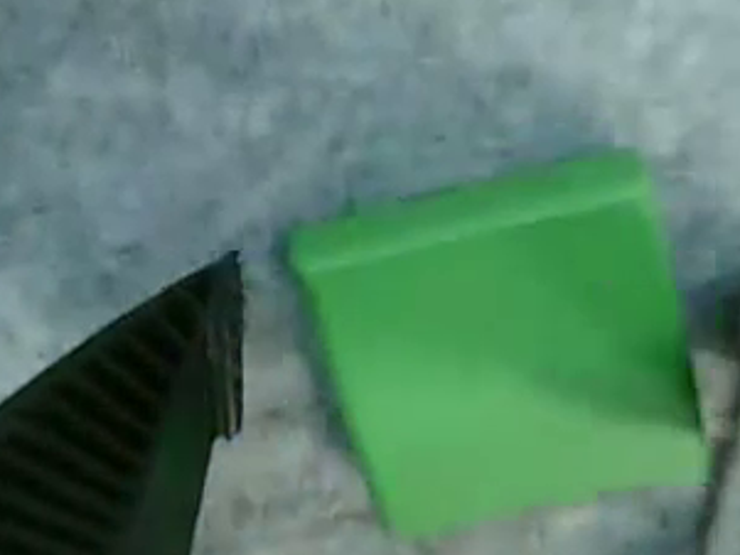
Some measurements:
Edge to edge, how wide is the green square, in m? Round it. 0.03 m.
